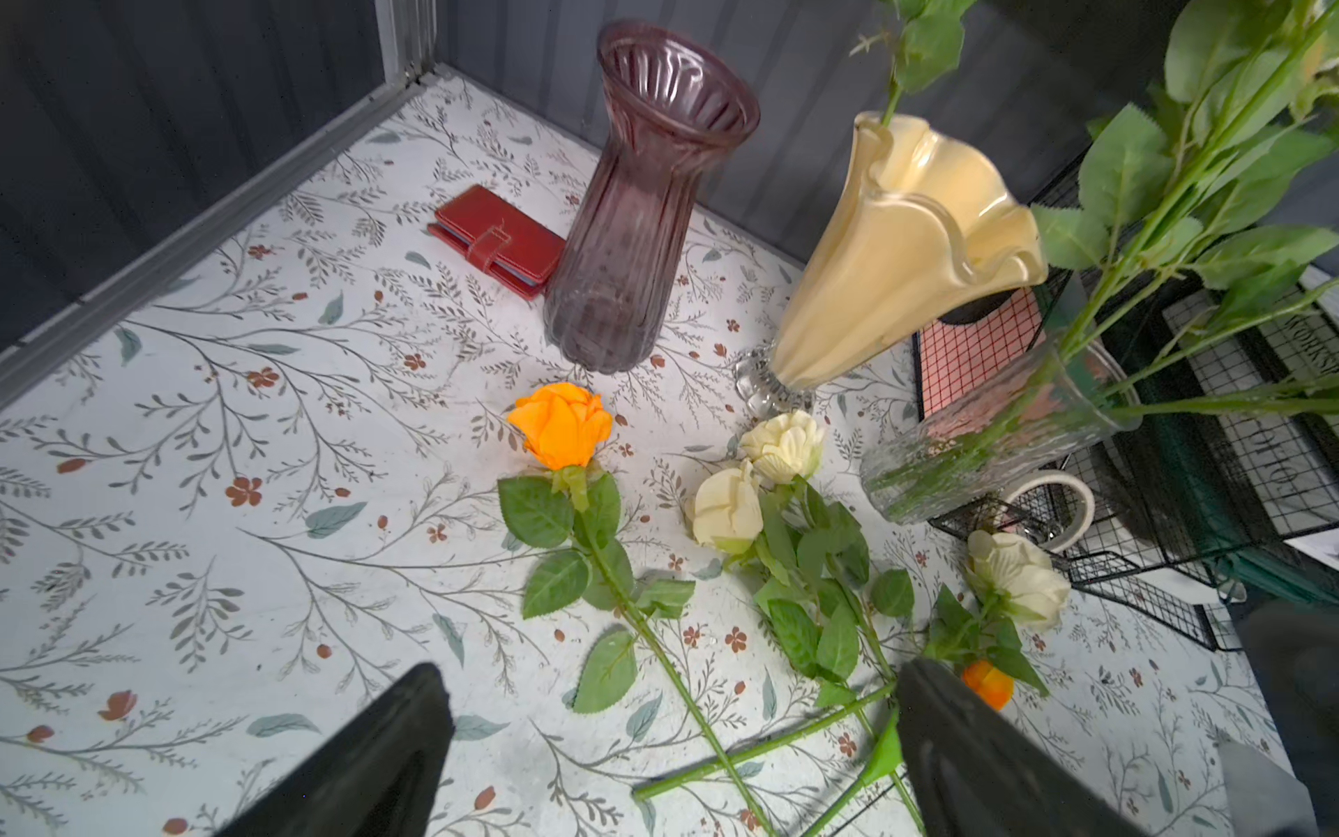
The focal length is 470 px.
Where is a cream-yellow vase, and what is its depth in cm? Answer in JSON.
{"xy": [932, 239], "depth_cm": 27.2}
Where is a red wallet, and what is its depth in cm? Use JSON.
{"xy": [504, 242], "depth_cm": 40.9}
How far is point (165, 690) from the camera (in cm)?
23.1
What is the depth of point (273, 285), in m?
0.343
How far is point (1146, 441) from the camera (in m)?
0.513
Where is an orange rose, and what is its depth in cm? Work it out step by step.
Pixel: (565, 423)
Edges: (526, 448), (600, 401)
Apparent span = sqrt((600 - 526)^2 + (448 - 401)^2) = 88 px
Real span ≈ 6.1 cm
Distance from the camera = focal length * real span / apparent span = 470 * 6.1 / 88 = 32.6 cm
